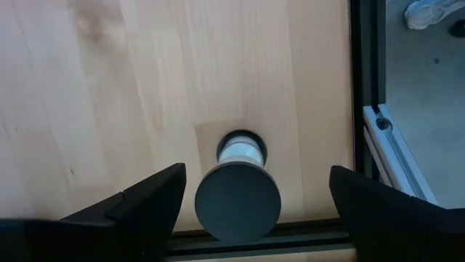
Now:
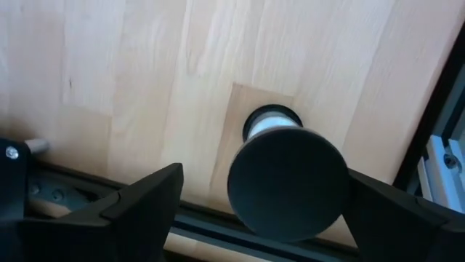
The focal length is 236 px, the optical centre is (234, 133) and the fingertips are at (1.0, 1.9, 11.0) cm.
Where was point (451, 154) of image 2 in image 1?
[382, 117]
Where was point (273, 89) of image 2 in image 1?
[226, 119]
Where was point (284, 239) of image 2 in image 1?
[246, 238]
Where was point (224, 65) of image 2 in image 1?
[182, 115]
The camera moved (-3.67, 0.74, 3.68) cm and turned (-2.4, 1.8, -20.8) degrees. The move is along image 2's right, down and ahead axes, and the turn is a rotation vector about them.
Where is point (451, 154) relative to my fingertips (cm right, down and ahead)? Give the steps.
Same point in image 1: (382, 117)
Lens distortion: small
With the camera's turn undone = (382, 117) rotated by (2.4, -1.8, 20.8) degrees = (370, 159)
Parallax in x = 370 − 451 = -81 px
Pixels from centre = 370 − 234 = 136 px
Depth = (focal length × move right − pixels from centre × move ahead) ÷ parallax = (236 × (-3.67) − 136 × 3.68) ÷ (-81) = (-866.12 − 500.48) ÷ (-81) = -1366.6 ÷ (-81) = 16.9 cm
Right of the camera ≈ 15.8 cm
Down from the camera ≈ 1.5 cm
From the fingertips = (right, down, depth) − fingertips = (15.8, 1.5, 16.9) − (1.0, 1.9, 11.0) = (14.8, -0.4, 5.9) cm
Between the fingers? no
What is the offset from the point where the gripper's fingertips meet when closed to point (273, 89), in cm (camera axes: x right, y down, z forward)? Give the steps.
Same point in image 1: (226, 119)
Lens distortion: small
With the camera's turn undone = (226, 119) rotated by (2.4, -1.8, 20.8) degrees = (226, 106)
Parallax in x = 226 − 273 = -47 px
Pixels from centre = 226 − 234 = -8 px
Depth = (focal length × move right − pixels from centre × move ahead) ÷ parallax = (236 × (-3.67) − (-8) × 3.68) ÷ (-47) = (-866.12 − (-29.44)) ÷ (-47) = -836.68 ÷ (-47) = 17.8 cm
Right of the camera = (x − centre x) × depth ÷ focal length = (273 − 234) × 17.8 ÷ 236 = 2.9 cm
Down from the camera = (y − centre y) × depth ÷ focal length = (89 − 133) × 17.8 ÷ 236 = -3.3 cm
From the fingertips = (right, down, depth) − fingertips = (2.9, -3.3, 17.8) − (1.0, 1.9, 11.0) = (1.9, -5.2, 6.8) cm
Between the fingers? no
